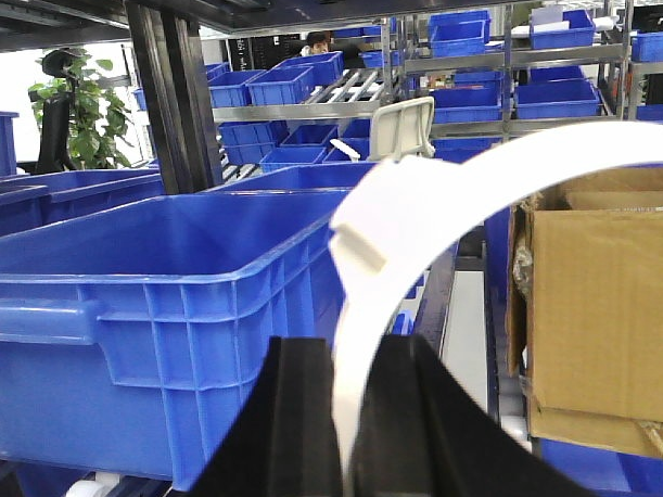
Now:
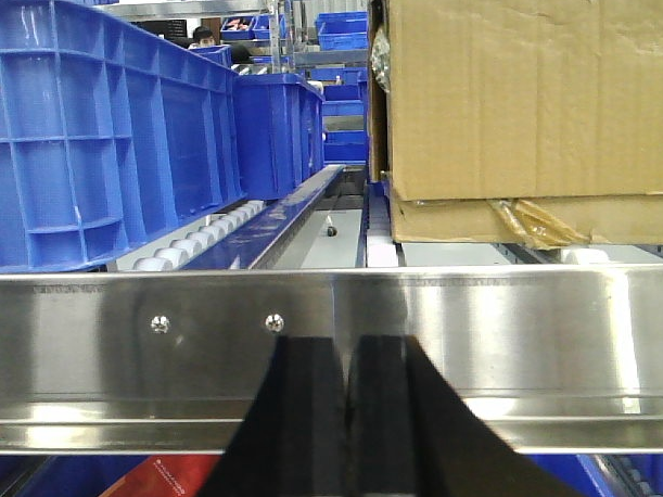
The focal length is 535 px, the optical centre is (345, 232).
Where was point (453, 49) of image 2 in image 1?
[602, 272]
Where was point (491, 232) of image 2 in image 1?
[635, 445]
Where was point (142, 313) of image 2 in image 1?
out of view
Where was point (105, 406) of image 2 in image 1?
out of view
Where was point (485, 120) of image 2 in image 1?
[635, 344]
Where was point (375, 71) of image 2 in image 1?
[517, 280]
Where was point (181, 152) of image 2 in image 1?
[321, 312]
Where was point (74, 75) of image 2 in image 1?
[247, 327]
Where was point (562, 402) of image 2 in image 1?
out of view
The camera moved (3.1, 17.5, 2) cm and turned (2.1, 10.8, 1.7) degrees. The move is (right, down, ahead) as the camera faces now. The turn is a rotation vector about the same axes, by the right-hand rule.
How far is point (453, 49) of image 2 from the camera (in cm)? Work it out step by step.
In image 1: (602, 272)
Lens distortion: small
Corrected for the turn = (602, 272) rotated by (-2.1, -10.8, -1.7) degrees = (489, 283)
Shift in y = 283 - 49 = 234 px
Pixels from centre = 283 - 232 = 51 px
Depth = (focal length · move down - pixels from centre · move ahead) / shift = (535 · 17.5 - 51 · 2) / 234 = (9362.5 - 102) / 234 = 9260.5 / 234 = 39.6 cm
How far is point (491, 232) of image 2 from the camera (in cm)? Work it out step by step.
In image 1: (635, 445)
Lens distortion: small
Corrected for the turn = (635, 445) rotated by (-2.1, -10.8, -1.7) degrees = (524, 443)
Shift in y = 443 - 232 = 211 px
Pixels from centre = 443 - 232 = 211 px
Depth = (focal length · move down - pixels from centre · move ahead) / shift = (535 · 17.5 - 211 · 2) / 211 = (9362.5 - 422) / 211 = 8940.5 / 211 = 42.4 cm
